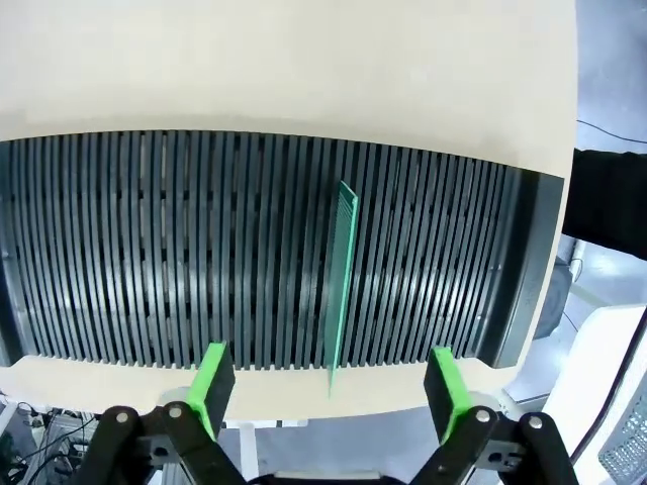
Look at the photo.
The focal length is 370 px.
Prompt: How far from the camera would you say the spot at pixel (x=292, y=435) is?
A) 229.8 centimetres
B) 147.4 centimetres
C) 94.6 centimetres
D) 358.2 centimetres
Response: B

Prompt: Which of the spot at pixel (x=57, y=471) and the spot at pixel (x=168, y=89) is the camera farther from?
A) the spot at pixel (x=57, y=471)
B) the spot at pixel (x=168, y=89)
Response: A

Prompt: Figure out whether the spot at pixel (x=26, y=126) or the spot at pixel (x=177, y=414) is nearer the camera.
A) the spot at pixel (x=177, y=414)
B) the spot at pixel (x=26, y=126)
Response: A

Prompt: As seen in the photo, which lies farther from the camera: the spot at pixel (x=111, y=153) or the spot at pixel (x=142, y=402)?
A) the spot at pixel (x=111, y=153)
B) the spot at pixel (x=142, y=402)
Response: B

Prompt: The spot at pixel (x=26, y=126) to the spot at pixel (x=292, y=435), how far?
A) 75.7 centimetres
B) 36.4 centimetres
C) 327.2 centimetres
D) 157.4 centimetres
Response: D

